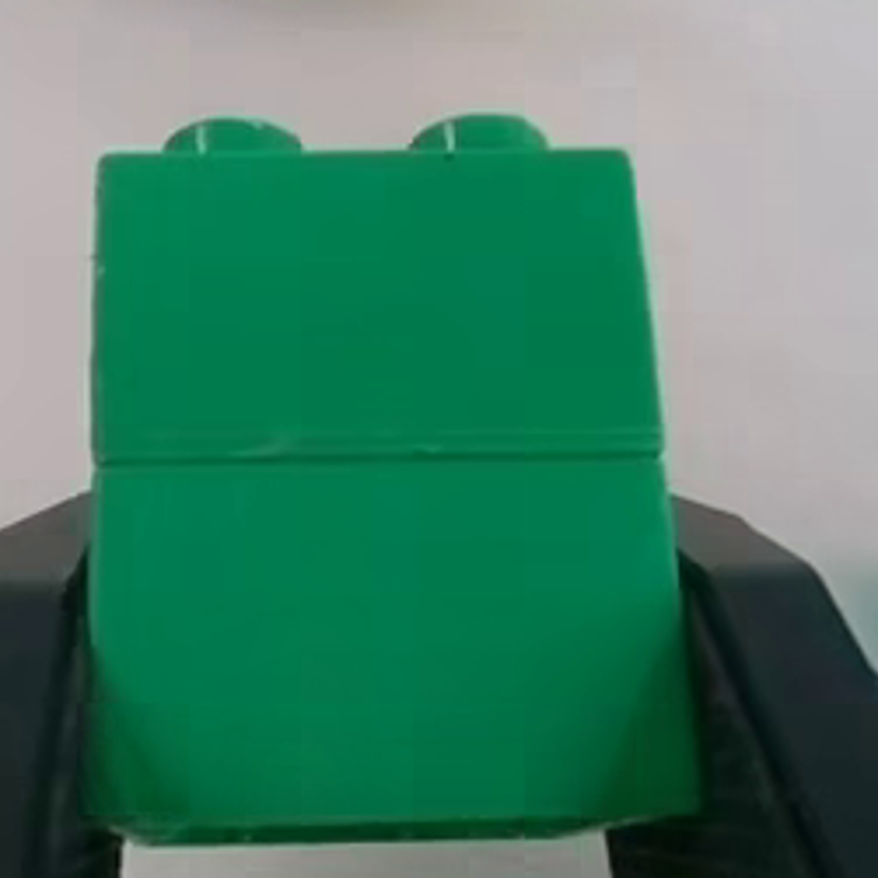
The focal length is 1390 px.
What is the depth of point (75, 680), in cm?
7.3
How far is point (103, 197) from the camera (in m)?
0.084
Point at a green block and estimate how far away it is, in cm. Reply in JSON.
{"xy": [390, 599], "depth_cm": 7.5}
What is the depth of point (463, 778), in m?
0.072
